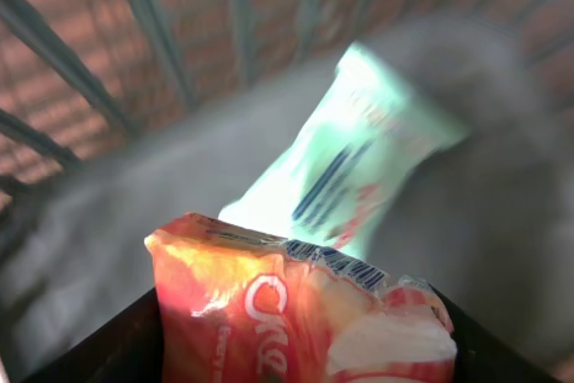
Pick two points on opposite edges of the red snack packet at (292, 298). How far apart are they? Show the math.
True size ≈ 5.6 cm
Opposite edges: (158, 298), (437, 298)
Size in pixels = 437 - 158 = 279 px
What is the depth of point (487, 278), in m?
0.249
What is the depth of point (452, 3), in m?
0.265
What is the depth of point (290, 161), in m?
0.227
